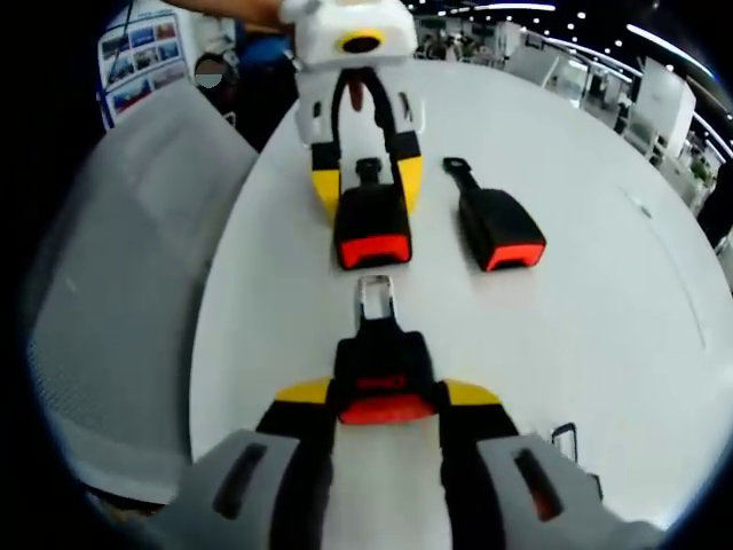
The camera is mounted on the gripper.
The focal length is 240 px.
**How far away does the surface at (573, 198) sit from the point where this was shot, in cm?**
Approx. 21.3 cm.

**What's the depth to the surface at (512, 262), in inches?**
Approx. 6.1 in.

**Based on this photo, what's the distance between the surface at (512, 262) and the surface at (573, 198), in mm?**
Approx. 178 mm.

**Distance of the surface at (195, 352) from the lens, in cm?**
Approx. 14.7 cm.

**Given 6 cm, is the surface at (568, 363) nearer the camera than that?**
Nope.

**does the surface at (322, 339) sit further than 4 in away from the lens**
Yep.

